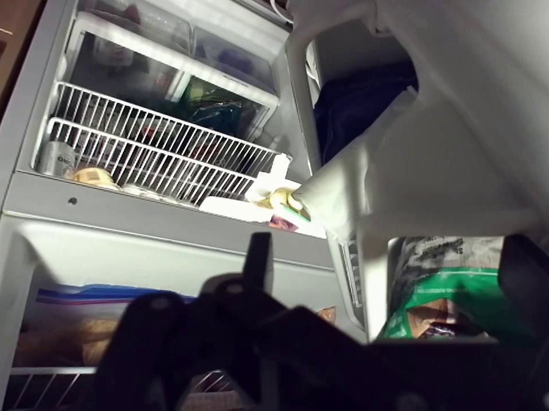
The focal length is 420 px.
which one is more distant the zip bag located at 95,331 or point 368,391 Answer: The zip bag located at 95,331.
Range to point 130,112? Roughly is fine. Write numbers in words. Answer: One thousand seventy millimetres.
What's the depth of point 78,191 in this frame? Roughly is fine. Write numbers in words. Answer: Five hundred seventy-two millimetres.
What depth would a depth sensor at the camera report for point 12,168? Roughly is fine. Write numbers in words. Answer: Five hundred forty-seven millimetres.
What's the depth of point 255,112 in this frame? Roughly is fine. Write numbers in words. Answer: One thousand five hundred thirty-six millimetres.
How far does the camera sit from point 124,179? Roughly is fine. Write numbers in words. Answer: One thousand seventy-one millimetres.
